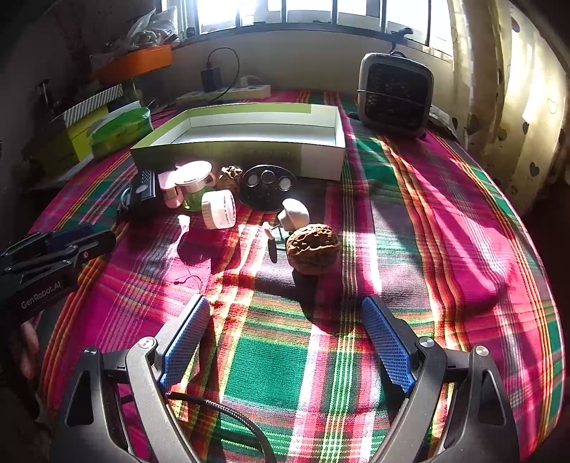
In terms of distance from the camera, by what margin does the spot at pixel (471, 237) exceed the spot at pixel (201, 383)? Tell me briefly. Looks like 0.062 metres.
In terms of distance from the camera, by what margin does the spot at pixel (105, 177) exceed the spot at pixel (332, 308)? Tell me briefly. Looks like 0.120 metres.
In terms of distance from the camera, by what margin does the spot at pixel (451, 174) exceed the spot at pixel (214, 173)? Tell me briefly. Looks like 0.039 metres.
